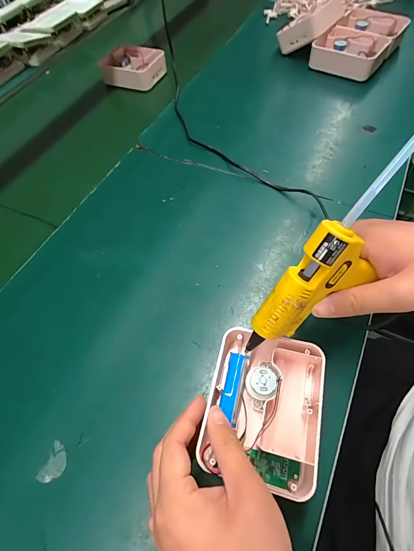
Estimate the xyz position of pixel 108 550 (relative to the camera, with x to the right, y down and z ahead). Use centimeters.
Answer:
(-8.3, 23.4, 24.9)

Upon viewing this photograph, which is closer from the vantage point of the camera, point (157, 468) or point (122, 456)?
point (157, 468)

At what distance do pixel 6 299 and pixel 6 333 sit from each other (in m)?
0.049

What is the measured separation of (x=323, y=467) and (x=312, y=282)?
0.586 ft

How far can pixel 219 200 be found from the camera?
1.475 ft

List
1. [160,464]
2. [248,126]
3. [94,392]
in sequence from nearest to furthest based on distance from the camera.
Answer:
1. [160,464]
2. [94,392]
3. [248,126]

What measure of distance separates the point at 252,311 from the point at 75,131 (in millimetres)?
684

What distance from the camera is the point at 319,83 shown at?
603 mm

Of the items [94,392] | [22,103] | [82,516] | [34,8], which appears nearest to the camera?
[82,516]

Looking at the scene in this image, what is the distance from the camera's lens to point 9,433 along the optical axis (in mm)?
300

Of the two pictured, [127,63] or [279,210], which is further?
[127,63]

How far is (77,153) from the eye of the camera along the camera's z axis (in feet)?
2.541

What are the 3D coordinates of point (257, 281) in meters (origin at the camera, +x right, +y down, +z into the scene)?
(0.064, 0.008, 0.371)

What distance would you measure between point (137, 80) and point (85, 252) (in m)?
0.440

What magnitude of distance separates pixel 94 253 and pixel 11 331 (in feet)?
0.456

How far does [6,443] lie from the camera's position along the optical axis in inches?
11.62

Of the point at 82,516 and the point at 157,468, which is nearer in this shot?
the point at 157,468

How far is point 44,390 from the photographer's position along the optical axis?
32.5 cm

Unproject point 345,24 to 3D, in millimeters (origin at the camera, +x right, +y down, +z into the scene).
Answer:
(288, -523, 610)

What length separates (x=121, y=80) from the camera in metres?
0.641

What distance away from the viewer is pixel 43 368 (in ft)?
1.110

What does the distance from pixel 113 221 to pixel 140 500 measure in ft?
1.130

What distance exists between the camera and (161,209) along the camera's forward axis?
1.473 ft
